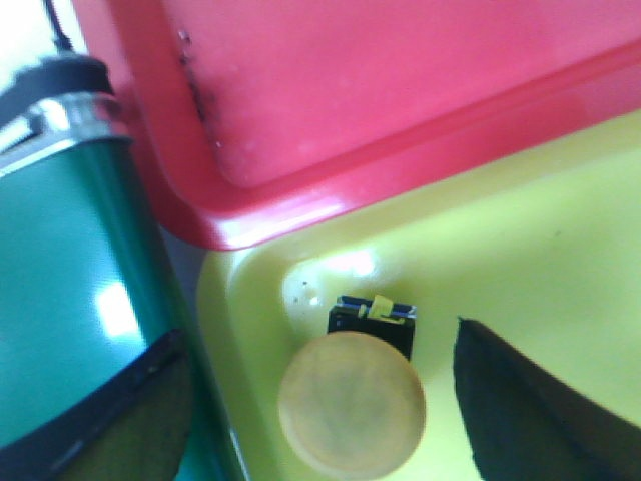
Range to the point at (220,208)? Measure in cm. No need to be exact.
18 centimetres

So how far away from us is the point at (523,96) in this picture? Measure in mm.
163 millimetres

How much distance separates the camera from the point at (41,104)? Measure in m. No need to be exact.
0.14 metres

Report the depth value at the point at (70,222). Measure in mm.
142 millimetres

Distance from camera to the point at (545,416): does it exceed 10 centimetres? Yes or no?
No

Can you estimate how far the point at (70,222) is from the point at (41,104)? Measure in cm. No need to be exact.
3 centimetres

